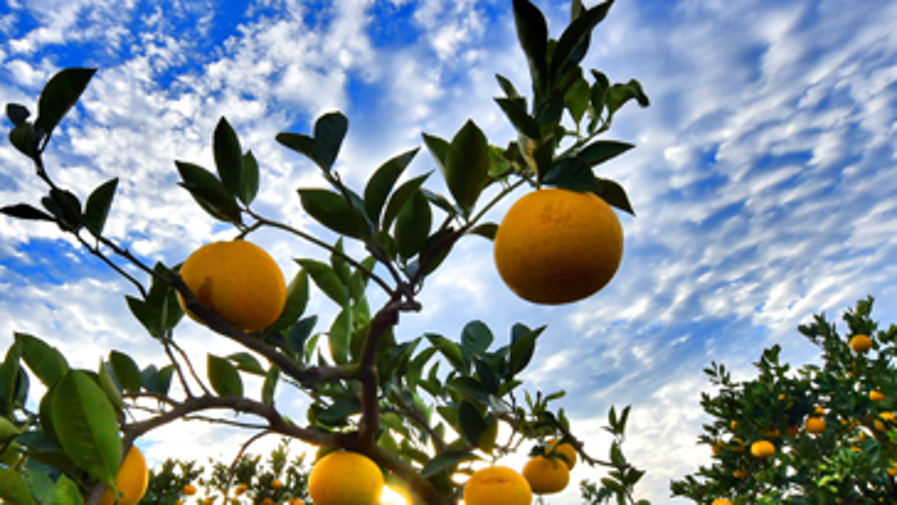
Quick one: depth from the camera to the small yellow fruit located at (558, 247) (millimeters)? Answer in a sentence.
The small yellow fruit located at (558, 247) is at a depth of 383 mm.

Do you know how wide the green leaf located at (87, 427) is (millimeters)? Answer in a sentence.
The physical width of the green leaf located at (87, 427) comes out to 34 mm.

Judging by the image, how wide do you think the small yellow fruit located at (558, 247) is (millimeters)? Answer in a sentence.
From the image, the width of the small yellow fruit located at (558, 247) is estimated at 78 mm.

